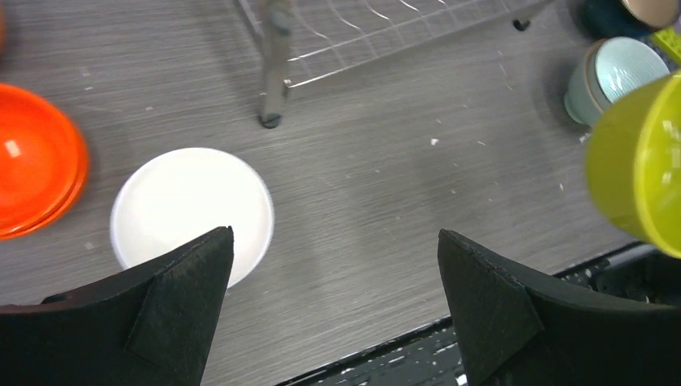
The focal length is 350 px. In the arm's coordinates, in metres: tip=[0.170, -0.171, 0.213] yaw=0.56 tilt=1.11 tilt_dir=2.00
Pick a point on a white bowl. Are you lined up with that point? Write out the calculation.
White bowl: pixel (194, 192)
Going straight down, the gripper lands at: (285, 256)
Gap right in the image: about -0.079 m
Gap up in the image: about 0.047 m
Image right, in the arm's axes = (cos(yaw), sin(yaw)) = (cos(0.56), sin(0.56)) = (0.847, 0.531)
Image up, in the arm's axes = (-sin(yaw), cos(yaw)) = (-0.531, 0.847)
Move = gap right * image right + gap up * image up = -0.079 * (0.847, 0.531) + 0.047 * (-0.531, 0.847) = (-0.092, -0.002) m
New position = tip + move = (0.170, -0.171) + (-0.092, -0.002) = (0.078, -0.173) m
Distance to move = sqrt((-0.092)^2 + (-0.002)^2) = 0.092 m
Lined up (within 0.02 m)? 0.092 >= 0.02, so no
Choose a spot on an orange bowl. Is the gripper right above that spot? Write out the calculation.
Orange bowl: pixel (41, 140)
Going straight down, the gripper lands at: (285, 256)
Gap right in the image: about -0.199 m
Gap up in the image: about 0.087 m
Image right, in the arm's axes = (cos(yaw), sin(yaw)) = (cos(0.56), sin(0.56)) = (0.847, 0.531)
Image up, in the arm's axes = (-sin(yaw), cos(yaw)) = (-0.531, 0.847)
Move = gap right * image right + gap up * image up = -0.199 * (0.847, 0.531) + 0.087 * (-0.531, 0.847) = (-0.215, -0.032) m
New position = tip + move = (0.170, -0.171) + (-0.215, -0.032) = (-0.045, -0.203) m
Distance to move = sqrt((-0.215)^2 + (-0.032)^2) = 0.217 m
Lined up (within 0.02 m)? 0.217 >= 0.02, so no
